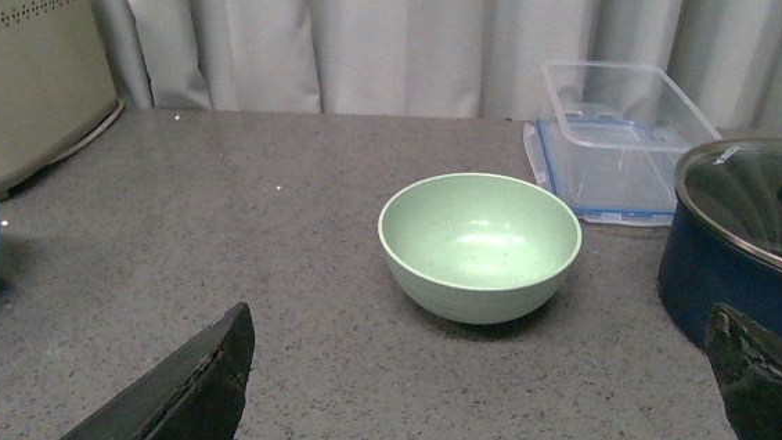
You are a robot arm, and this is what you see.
1. State the distance between the gripper fingertips and the green bowl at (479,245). Give it in millimeters.
roughly 329mm
